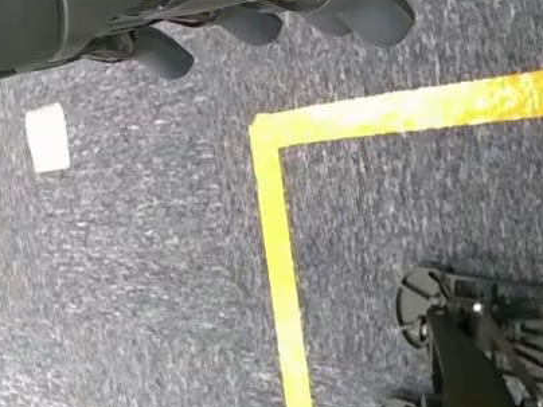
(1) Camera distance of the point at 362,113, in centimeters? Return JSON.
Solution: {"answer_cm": 35.1}
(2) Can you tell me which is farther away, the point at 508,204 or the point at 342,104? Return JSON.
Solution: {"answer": "point at 342,104"}
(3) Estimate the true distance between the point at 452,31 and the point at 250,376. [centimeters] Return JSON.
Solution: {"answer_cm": 28.5}
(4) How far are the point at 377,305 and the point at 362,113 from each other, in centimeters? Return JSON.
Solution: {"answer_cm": 12.1}
